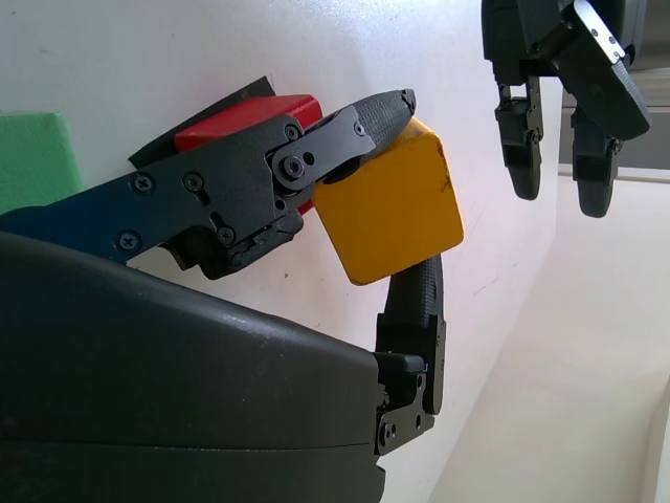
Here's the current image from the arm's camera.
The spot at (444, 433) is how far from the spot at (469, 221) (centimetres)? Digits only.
30.3
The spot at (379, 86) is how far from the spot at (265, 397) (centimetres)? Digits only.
27.3
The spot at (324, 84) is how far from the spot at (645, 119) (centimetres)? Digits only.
17.5
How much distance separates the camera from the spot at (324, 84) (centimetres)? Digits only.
25.3
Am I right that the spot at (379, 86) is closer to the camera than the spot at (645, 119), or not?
No
